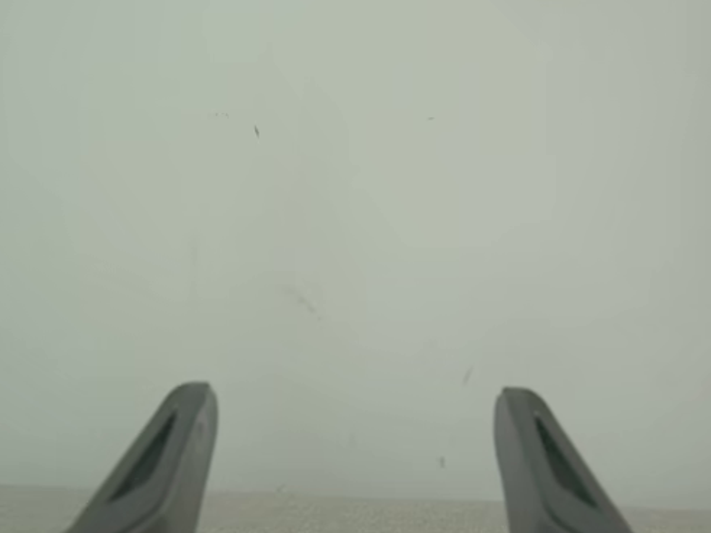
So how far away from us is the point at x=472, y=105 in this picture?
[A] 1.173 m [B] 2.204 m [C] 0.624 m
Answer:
[C] 0.624 m
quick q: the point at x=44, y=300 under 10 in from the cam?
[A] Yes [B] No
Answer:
[B] No
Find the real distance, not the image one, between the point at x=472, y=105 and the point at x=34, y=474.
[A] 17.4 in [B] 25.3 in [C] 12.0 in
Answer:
[B] 25.3 in
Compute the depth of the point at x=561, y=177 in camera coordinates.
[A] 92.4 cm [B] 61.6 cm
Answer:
[B] 61.6 cm
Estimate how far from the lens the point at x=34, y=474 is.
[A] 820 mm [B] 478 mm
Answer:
[A] 820 mm
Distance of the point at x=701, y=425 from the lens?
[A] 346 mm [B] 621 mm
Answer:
[B] 621 mm
